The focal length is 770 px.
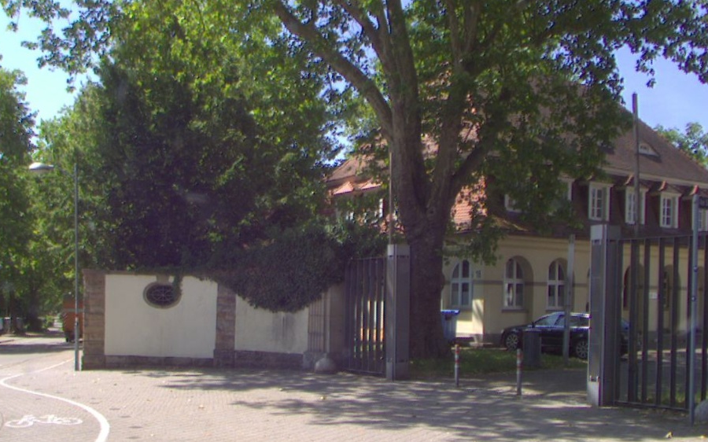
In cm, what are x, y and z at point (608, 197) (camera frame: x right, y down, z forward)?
(1052, -82, 3413)

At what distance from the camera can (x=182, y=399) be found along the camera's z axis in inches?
533

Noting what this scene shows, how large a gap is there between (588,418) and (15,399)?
9650 mm

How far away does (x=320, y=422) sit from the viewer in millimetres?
10819

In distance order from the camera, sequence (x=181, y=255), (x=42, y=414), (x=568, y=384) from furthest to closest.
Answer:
(x=181, y=255) → (x=568, y=384) → (x=42, y=414)

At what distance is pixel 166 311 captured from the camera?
21.9m

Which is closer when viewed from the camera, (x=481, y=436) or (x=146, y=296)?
(x=481, y=436)

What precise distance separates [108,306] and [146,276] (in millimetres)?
1399

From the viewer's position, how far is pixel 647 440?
982 centimetres

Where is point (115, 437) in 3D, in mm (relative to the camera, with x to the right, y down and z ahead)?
(-2901, 2521, 8945)

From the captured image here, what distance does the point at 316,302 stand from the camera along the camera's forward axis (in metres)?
19.7

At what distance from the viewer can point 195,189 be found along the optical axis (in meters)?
23.3

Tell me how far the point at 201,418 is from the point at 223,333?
34.5ft

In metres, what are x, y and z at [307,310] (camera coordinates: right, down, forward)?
(-1.24, 2.25, 20.19)

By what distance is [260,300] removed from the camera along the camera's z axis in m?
21.1

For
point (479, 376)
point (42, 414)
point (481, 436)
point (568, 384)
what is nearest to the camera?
point (481, 436)

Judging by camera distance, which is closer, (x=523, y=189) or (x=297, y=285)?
(x=297, y=285)

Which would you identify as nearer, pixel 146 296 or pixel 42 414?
pixel 42 414

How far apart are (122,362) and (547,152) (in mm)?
12941

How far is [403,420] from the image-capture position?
1135 cm

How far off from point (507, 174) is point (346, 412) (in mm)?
15226

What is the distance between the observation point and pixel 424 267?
2162 cm

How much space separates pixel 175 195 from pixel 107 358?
4.98 meters
